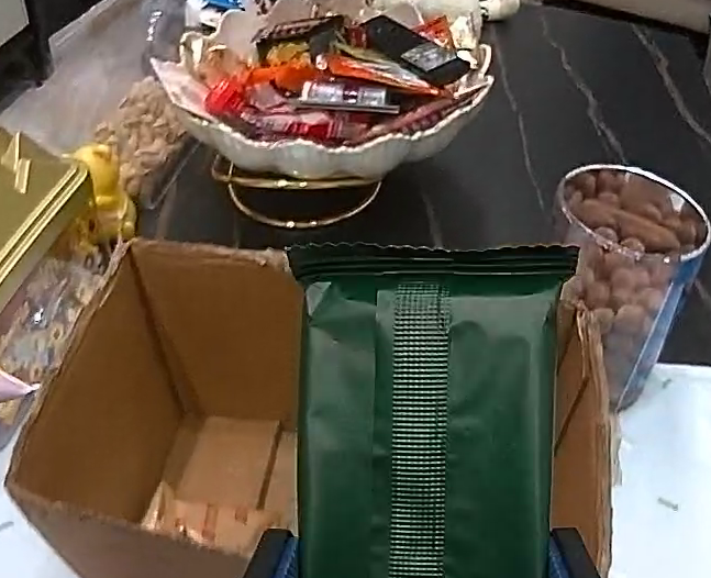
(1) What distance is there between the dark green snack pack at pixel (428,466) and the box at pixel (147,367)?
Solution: 28.7 cm
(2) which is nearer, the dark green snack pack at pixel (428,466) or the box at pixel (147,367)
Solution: the dark green snack pack
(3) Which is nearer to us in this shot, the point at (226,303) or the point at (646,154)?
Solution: the point at (226,303)
